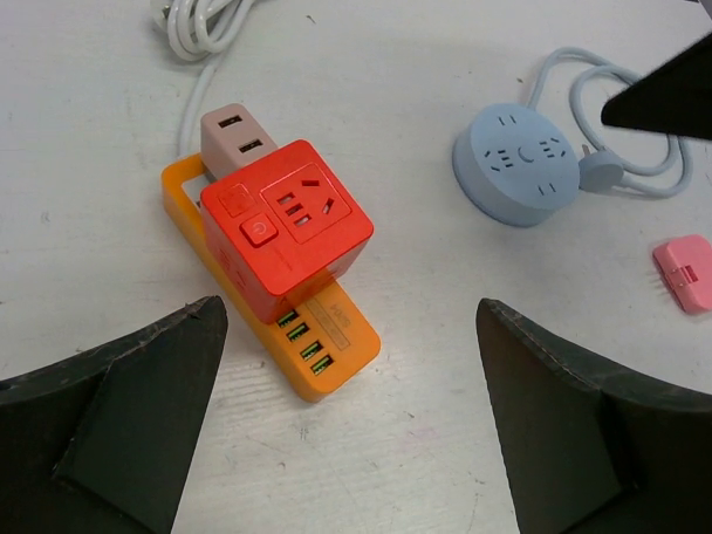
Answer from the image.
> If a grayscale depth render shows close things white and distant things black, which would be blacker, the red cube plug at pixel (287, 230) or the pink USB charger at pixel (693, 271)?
the pink USB charger
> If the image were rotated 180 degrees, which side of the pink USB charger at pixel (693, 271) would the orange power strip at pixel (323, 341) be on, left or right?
right
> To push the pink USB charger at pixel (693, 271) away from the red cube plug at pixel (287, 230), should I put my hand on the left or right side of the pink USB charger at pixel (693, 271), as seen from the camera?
left
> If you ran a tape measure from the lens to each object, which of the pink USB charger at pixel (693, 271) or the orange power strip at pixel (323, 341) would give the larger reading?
the pink USB charger
